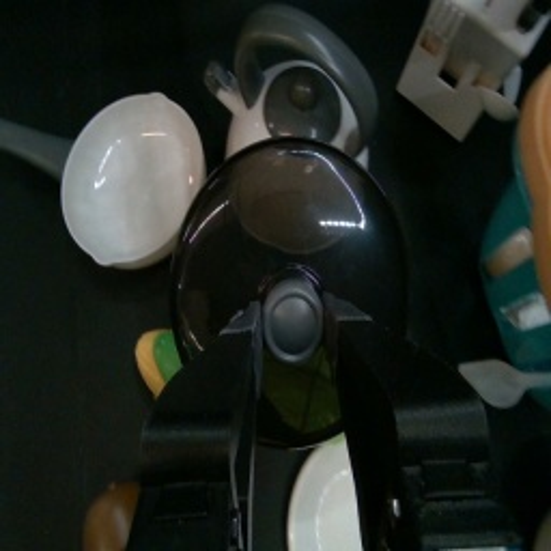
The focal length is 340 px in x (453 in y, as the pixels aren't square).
Input: Quick check: how far is the point at <377, 166> from the point at <410, 470> in inches?
Output: Approx. 11.4 inches
Input: Distance from camera to the point at <410, 470>: does it exceed 4.6 inches? Return a boolean.
Output: False
Input: Is the point at <308, 74> less than 20 inches away from where the picture was taken? Return a boolean.
Output: True
Input: Camera-to-point at <158, 246> range in inches?
Output: Approx. 10.4 inches
Input: The point at <158, 246> and the point at <190, 123>: distance in inches?
Output: Approx. 3.3 inches
Input: What's the camera's distance to the point at <377, 166> in inches?
Output: Approx. 13.0 inches
